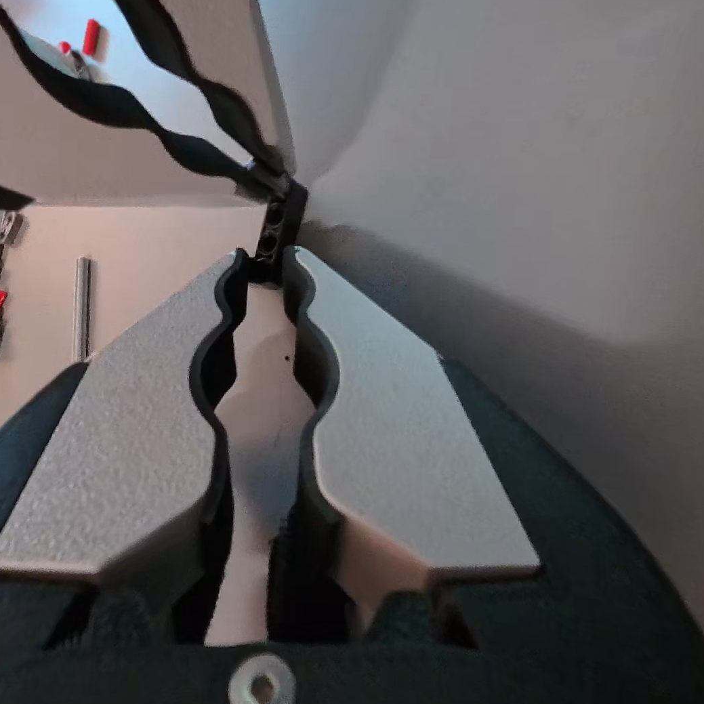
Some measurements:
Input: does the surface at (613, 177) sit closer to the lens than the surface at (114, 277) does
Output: Yes.
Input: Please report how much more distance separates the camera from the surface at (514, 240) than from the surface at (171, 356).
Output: 3.5 centimetres.
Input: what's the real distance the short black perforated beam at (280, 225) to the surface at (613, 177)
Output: 7.8 centimetres.
